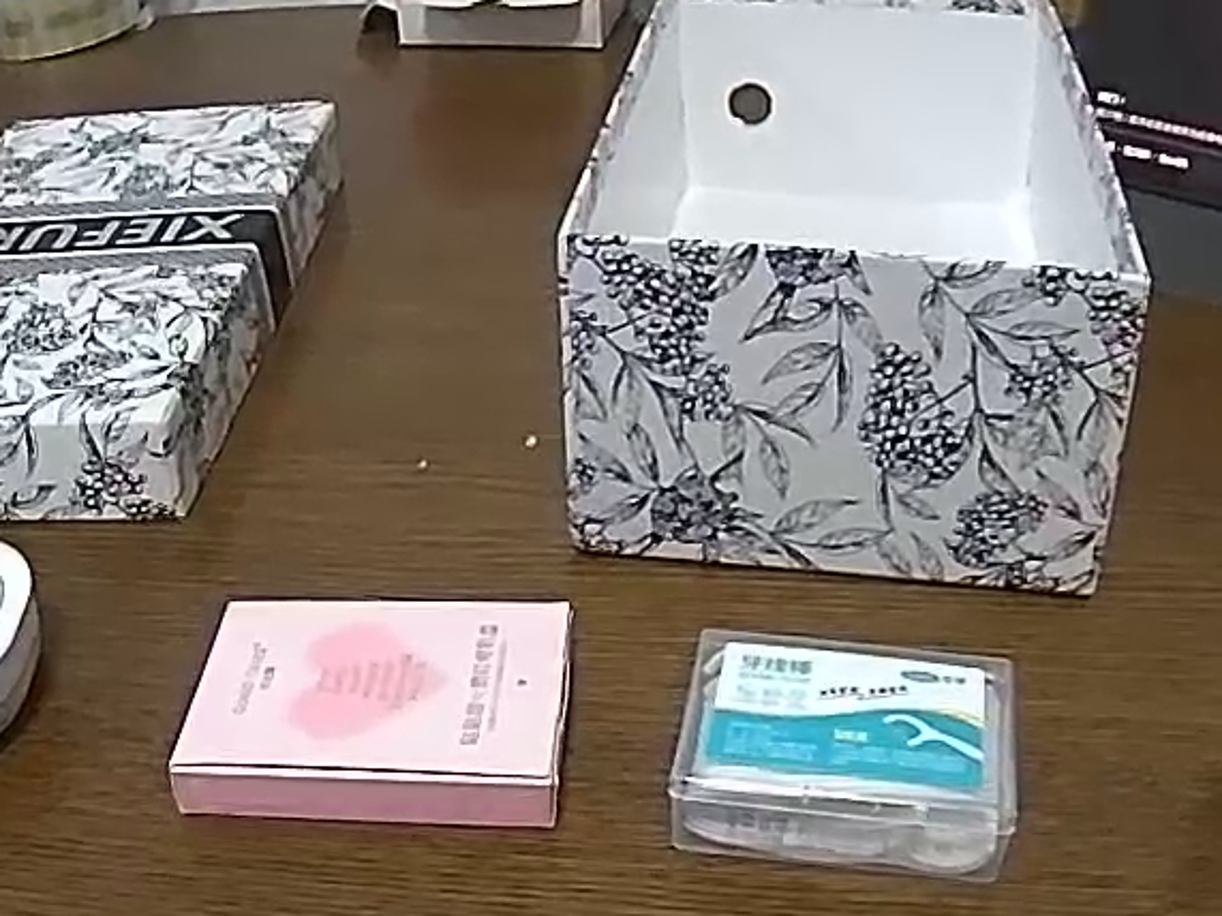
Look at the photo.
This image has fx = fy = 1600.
For a narrow frame that holds only half the photo, left or right, which half should go in so the pink card box at 375,709 is excluded?
right

For the longest reach from an image edge to the pink card box at 375,709, should the arm enter from the left or right edge?
right

If the goal is to get the open floral box at 857,309 farther from the photo's vertical midline, should I tap its right or left side?
left

Trimming one side off the image so that the open floral box at 857,309 stays in, which side goes, the right or left?
left

